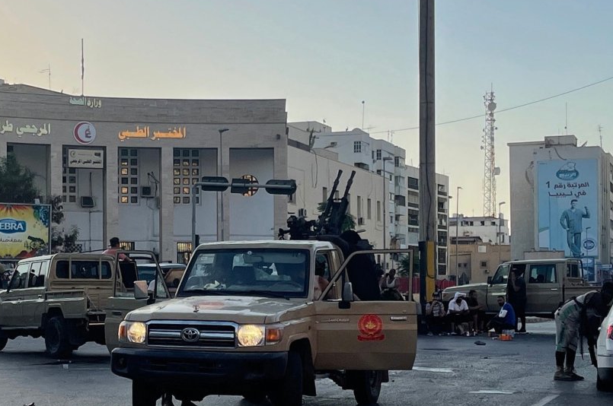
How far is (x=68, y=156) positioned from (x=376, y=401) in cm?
6562

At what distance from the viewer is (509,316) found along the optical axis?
3453cm

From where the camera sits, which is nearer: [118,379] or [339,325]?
[339,325]

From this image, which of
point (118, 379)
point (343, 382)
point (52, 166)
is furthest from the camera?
point (52, 166)

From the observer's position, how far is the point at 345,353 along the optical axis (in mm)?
13007

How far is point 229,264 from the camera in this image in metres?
13.4

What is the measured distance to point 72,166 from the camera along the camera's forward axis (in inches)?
3093

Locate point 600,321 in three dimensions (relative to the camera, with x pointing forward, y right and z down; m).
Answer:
(18.45, 4.34, 1.76)

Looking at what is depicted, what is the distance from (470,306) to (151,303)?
21318 mm

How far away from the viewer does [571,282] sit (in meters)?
37.1

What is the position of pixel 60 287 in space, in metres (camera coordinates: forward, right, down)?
(23.85, -4.86, 1.67)

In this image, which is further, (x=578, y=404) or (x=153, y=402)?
(x=578, y=404)

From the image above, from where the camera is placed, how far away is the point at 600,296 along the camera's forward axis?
18.4m

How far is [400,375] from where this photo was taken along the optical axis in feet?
62.6

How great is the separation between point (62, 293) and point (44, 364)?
224 centimetres

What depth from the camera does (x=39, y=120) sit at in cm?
7719

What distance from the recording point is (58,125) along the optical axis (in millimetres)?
77708

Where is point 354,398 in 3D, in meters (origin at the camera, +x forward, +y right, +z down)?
(15.31, 0.59, 2.44)

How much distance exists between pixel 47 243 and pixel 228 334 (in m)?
44.8

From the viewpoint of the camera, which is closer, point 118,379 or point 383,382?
point 383,382

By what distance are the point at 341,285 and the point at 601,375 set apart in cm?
495

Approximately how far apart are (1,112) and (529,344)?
52878 mm

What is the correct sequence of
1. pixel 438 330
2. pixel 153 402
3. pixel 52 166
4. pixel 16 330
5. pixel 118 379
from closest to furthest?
pixel 153 402
pixel 118 379
pixel 16 330
pixel 438 330
pixel 52 166
